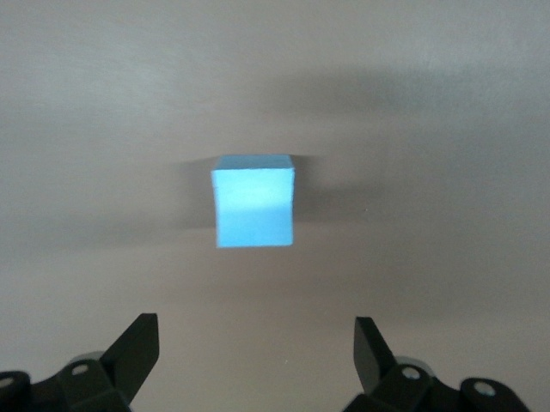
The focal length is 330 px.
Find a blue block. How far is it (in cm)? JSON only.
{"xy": [253, 184], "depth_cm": 23.5}
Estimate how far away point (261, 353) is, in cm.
35.7
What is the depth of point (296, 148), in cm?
28.5
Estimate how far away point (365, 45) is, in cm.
25.9
